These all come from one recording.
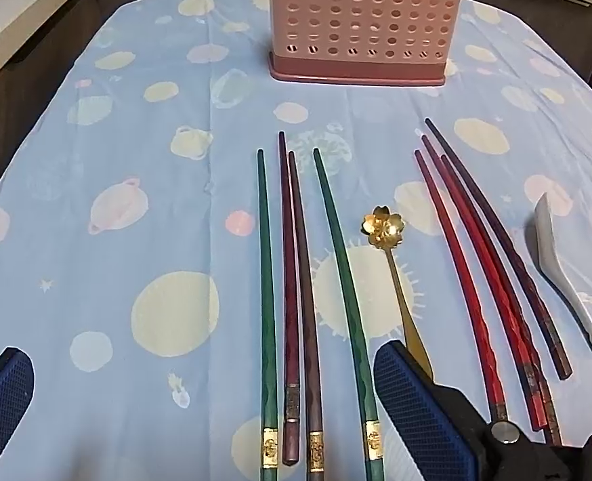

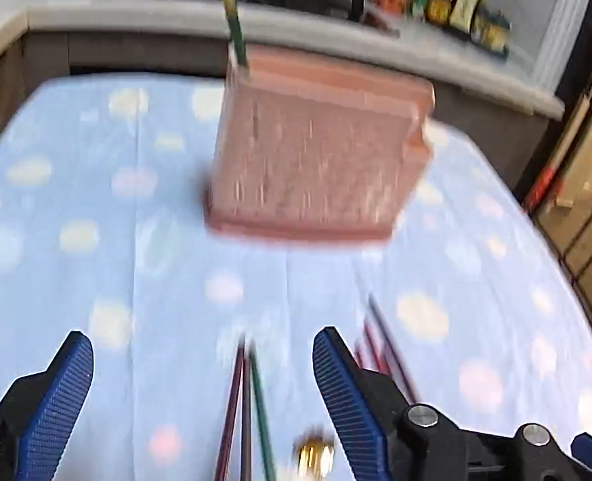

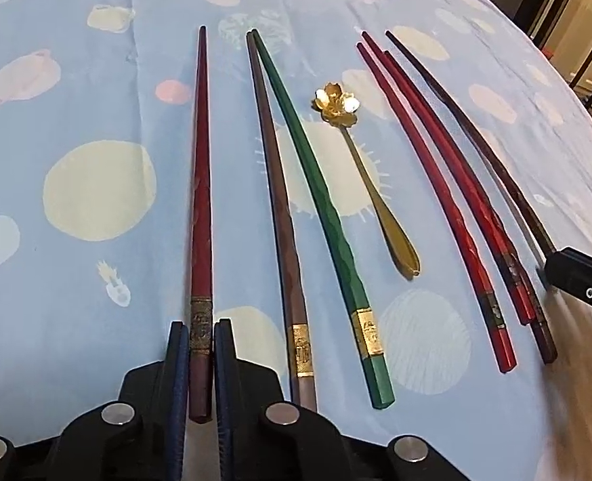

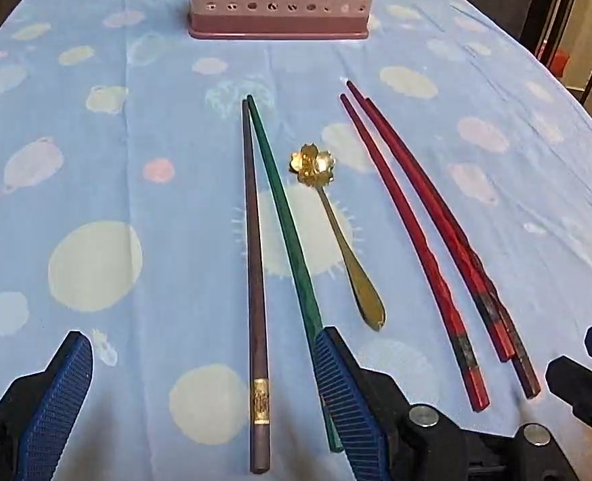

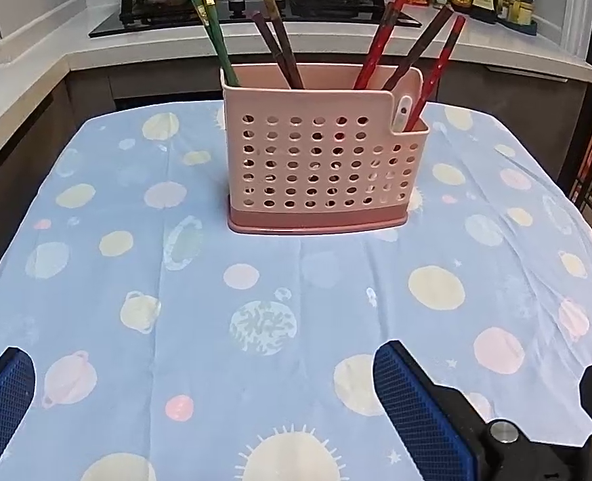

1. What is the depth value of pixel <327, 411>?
269 millimetres.
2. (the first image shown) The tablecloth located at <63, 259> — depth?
236 millimetres.
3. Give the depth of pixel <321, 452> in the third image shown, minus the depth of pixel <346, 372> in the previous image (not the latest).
-31 millimetres.
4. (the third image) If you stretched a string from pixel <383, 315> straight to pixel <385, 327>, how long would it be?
5 millimetres.
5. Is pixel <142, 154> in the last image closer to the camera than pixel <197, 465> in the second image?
No.
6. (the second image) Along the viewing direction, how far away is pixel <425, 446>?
73 millimetres.
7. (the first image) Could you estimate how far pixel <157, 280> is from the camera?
233 millimetres.
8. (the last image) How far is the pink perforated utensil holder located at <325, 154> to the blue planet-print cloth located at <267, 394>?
196 millimetres.
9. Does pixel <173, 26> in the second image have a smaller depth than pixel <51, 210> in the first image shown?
No.
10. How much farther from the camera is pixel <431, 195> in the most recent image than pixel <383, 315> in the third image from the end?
292 millimetres.
